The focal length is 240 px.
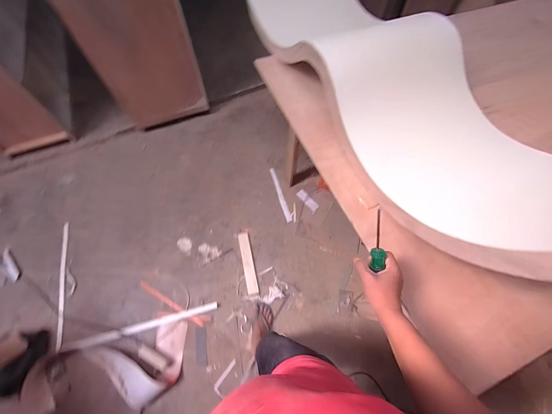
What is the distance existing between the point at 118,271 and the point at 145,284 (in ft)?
0.652

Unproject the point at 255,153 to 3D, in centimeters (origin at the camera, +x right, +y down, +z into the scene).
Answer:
(-15.9, -42.0, 187.2)

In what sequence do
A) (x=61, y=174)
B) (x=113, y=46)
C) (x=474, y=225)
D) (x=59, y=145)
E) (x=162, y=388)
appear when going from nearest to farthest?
1. (x=474, y=225)
2. (x=162, y=388)
3. (x=113, y=46)
4. (x=61, y=174)
5. (x=59, y=145)

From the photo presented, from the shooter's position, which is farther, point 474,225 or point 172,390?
point 172,390

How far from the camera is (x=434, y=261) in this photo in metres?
0.637

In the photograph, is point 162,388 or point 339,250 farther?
point 339,250

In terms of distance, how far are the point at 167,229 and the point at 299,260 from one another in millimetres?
874

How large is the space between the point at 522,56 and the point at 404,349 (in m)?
1.248

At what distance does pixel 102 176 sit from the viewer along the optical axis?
1.785m

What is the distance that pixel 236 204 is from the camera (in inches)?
64.94

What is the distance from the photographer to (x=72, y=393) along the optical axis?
1161 millimetres

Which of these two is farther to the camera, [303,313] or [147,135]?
[147,135]

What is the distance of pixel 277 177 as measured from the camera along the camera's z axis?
5.805 feet

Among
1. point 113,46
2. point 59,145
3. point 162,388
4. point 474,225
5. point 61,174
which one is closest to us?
point 474,225

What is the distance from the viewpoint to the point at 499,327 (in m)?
0.553

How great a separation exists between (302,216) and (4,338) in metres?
1.727

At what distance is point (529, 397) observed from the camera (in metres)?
1.127

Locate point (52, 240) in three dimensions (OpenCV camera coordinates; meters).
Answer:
(-1.424, 0.212, 1.533)

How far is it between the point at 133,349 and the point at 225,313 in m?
0.484

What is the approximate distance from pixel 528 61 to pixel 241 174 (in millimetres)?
1531

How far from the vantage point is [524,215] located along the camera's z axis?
19.29 inches

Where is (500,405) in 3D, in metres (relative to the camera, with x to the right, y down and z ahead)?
(1.082, 0.958, 1.157)

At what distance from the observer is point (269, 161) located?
5.984ft
